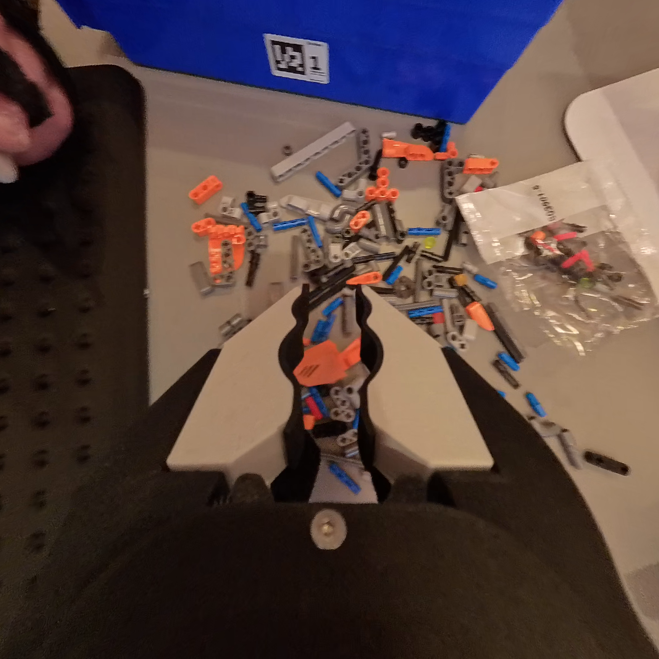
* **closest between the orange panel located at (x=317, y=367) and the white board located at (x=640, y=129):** the orange panel
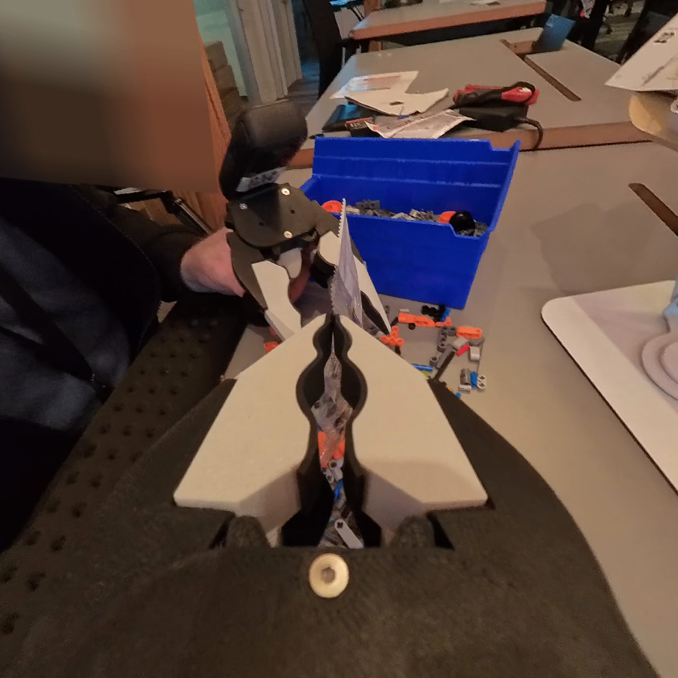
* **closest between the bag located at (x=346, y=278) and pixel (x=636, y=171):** the bag located at (x=346, y=278)
